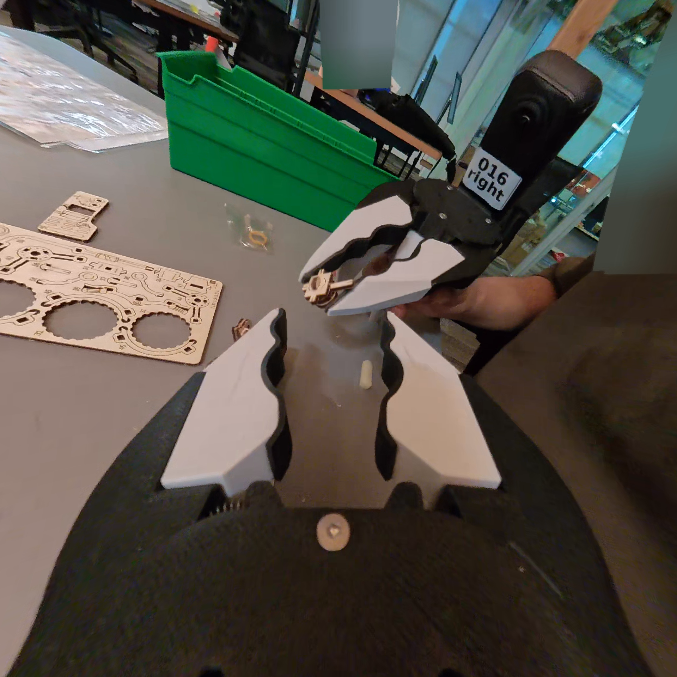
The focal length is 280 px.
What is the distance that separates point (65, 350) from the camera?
0.516 ft

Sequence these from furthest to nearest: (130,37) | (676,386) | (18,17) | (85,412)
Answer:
(130,37)
(18,17)
(676,386)
(85,412)

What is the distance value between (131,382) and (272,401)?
0.415ft

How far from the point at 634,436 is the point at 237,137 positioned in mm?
436

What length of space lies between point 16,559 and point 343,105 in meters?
1.783

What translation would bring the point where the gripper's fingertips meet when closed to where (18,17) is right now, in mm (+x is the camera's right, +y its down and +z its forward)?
(-1599, -1590, 1268)

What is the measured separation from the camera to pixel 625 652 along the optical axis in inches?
1.61

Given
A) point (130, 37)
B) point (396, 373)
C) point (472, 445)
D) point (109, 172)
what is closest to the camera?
point (472, 445)

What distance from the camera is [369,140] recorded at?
1.627 feet

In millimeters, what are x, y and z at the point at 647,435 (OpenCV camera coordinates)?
(184, 58, 169)

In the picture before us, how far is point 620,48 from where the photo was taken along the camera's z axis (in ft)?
11.984

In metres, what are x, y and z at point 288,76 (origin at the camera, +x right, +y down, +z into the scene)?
(-0.464, -2.437, 2.644)

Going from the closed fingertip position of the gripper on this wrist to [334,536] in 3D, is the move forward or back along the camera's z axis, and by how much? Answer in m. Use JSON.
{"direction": "back", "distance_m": 0.100}

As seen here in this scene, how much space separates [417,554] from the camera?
47 mm

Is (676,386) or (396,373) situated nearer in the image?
(396,373)

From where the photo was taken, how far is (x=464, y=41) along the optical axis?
4675 millimetres

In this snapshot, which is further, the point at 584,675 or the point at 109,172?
the point at 109,172

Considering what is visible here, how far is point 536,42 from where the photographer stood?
12.595 ft

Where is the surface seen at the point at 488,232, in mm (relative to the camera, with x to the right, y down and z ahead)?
(107, -76, 203)

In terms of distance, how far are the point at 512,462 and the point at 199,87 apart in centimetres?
40.1

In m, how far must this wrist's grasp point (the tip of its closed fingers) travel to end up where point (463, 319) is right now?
0.205

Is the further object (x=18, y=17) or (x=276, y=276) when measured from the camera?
(x=18, y=17)

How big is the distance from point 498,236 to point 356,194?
222mm

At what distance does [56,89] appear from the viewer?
1.164 ft

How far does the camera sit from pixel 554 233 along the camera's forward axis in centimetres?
317.5

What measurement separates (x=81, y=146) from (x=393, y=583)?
1.444 ft

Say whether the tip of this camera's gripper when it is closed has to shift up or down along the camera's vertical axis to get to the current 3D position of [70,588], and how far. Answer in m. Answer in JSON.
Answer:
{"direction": "down", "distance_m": 0.055}
